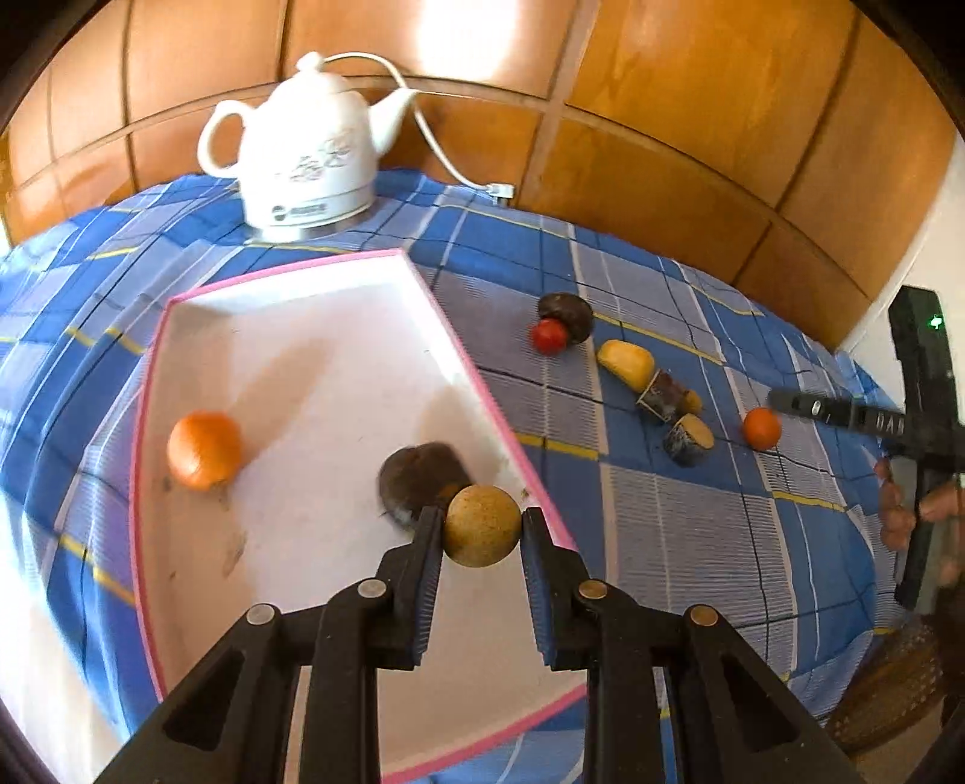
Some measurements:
The pale round fruit at pixel (480, 532) is roughly 22 millimeters across.
The segment joining the white kettle at pixel (313, 145) and the pale round fruit at pixel (480, 532) has a length of 342 millimeters.
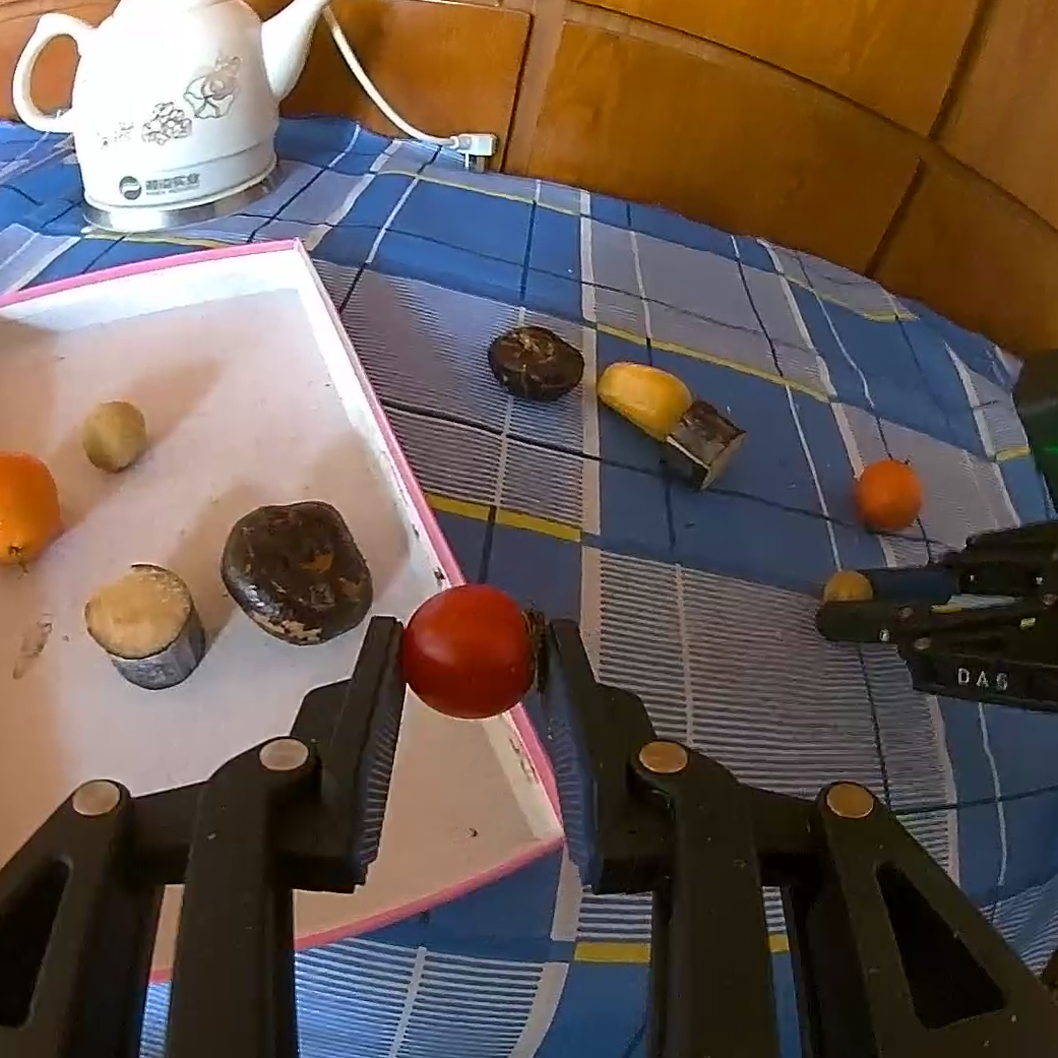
The segment joining the white kettle at pixel (182, 77) and the red tomato at pixel (464, 650) has a length of 375 millimeters.
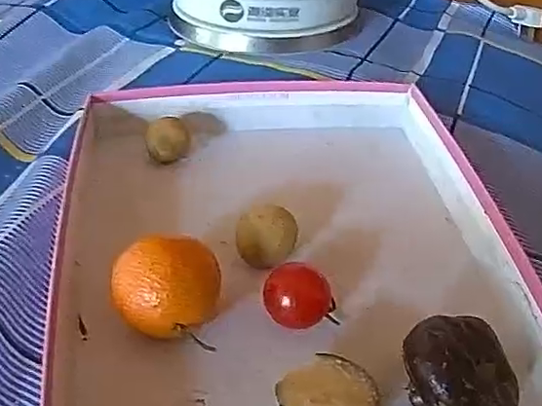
The segment joining the red tomato at pixel (296, 297) and the orange fruit at pixel (161, 279) has a length of 51 millimeters.
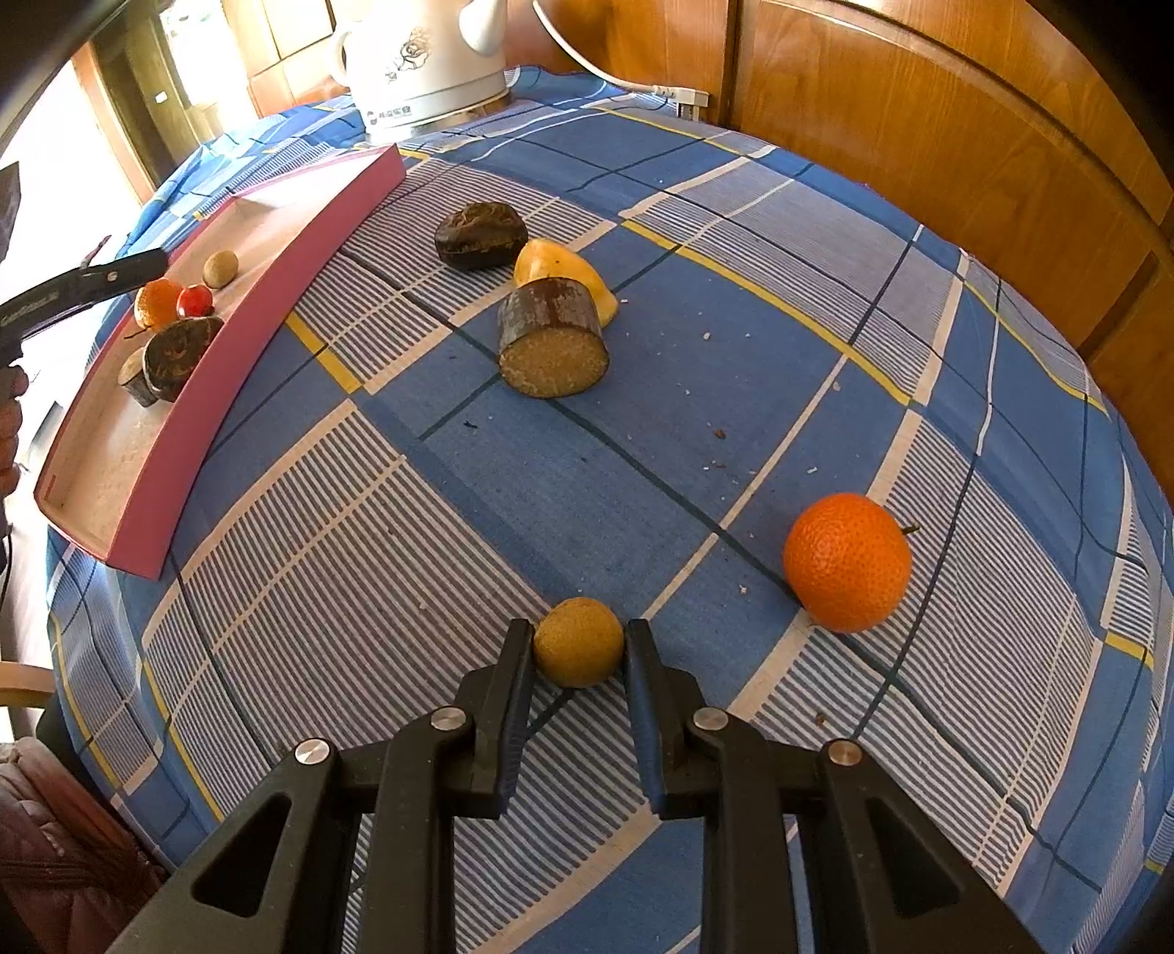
The segment joining the small yellow fruit at pixel (580, 634) and the tray at pixel (291, 220) has a length of 348 millimeters.
